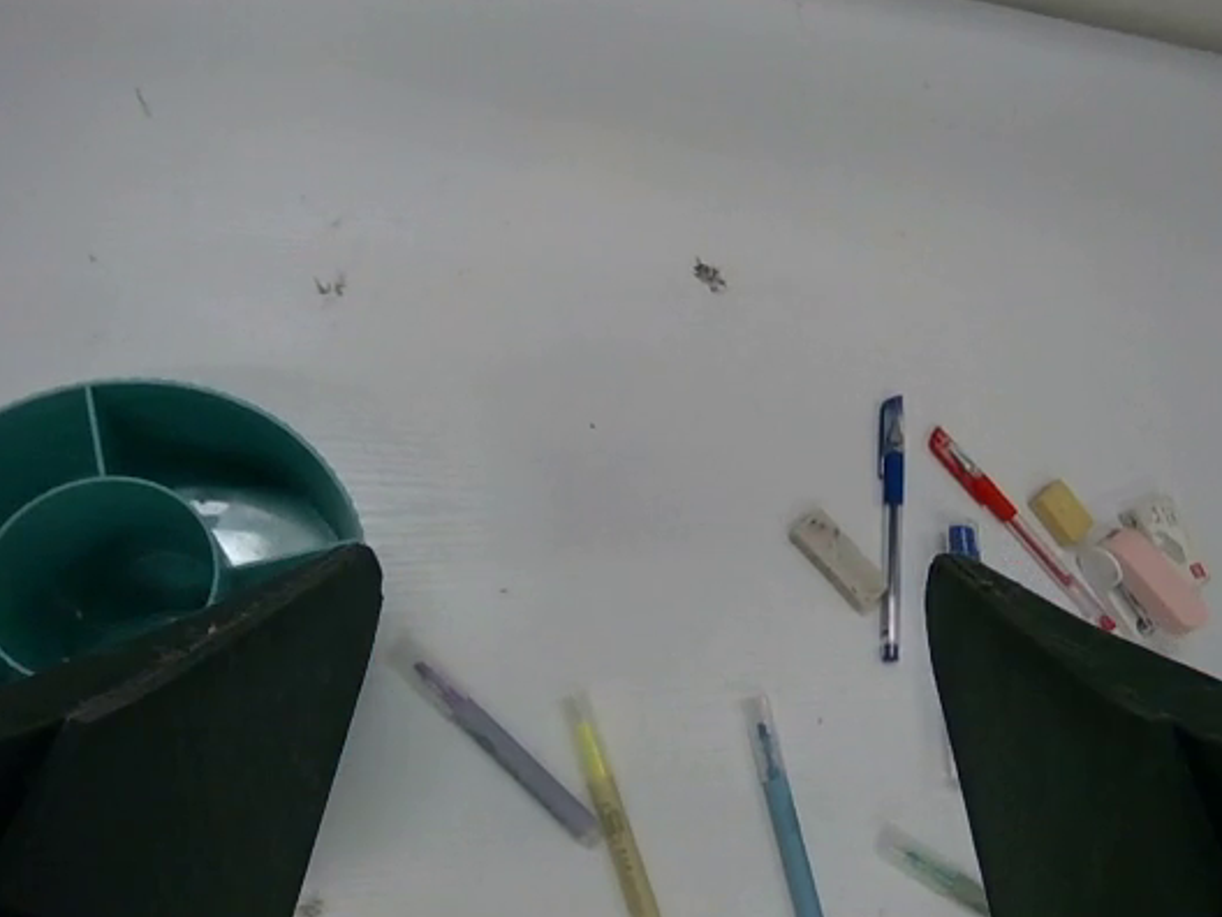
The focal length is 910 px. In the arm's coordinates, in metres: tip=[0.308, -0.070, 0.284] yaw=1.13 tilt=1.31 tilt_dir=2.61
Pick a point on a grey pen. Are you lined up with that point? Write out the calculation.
Grey pen: pixel (501, 753)
Where the gripper would land if lowered straight down: (466, 741)
Offset right in the picture: about 0.014 m
Offset up in the picture: about -0.004 m
Picture right, in the arm's axes = (cos(yaw), sin(yaw)) = (cos(1.13), sin(1.13)) = (0.427, 0.904)
Picture up, in the arm's axes = (-sin(yaw), cos(yaw)) = (-0.904, 0.427)
Move = offset right * picture right + offset up * picture up = 0.014 * (0.427, 0.904) + (-0.004) * (-0.904, 0.427) = (0.010, 0.011) m
New position = tip + move = (0.308, -0.070) + (0.010, 0.011) = (0.318, -0.059) m
Distance to move = sqrt(0.010^2 + 0.011^2) = 0.015 m
Lined up (within 0.02 m)? 0.015 < 0.02, so yes
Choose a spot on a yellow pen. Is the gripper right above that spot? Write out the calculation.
Yellow pen: pixel (623, 869)
Where the gripper would land if lowered straight down: (466, 741)
Offset right in the picture: about 0.071 m
Offset up in the picture: about -0.049 m
Picture right, in the arm's axes = (cos(yaw), sin(yaw)) = (cos(1.13), sin(1.13)) = (0.427, 0.904)
Picture up, in the arm's axes = (-sin(yaw), cos(yaw)) = (-0.904, 0.427)
Move = offset right * picture right + offset up * picture up = 0.071 * (0.427, 0.904) + (-0.049) * (-0.904, 0.427) = (0.075, 0.043) m
New position = tip + move = (0.308, -0.070) + (0.075, 0.043) = (0.383, -0.027) m
Distance to move = sqrt(0.075^2 + 0.043^2) = 0.086 m
Lined up (within 0.02 m)? 0.086 >= 0.02, so no
